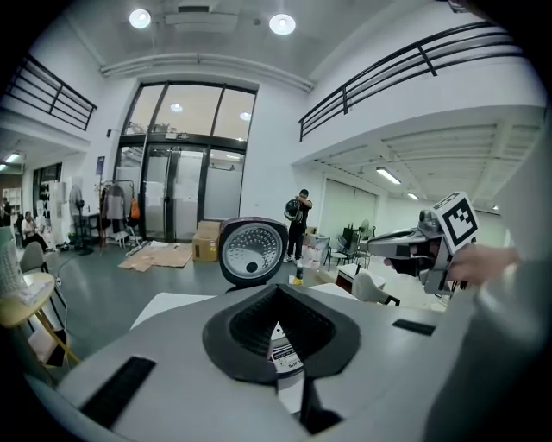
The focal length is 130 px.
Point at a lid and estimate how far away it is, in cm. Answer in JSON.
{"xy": [253, 251], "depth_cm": 47.7}
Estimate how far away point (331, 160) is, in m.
3.138
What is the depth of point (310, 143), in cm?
248.5
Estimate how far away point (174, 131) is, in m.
2.290
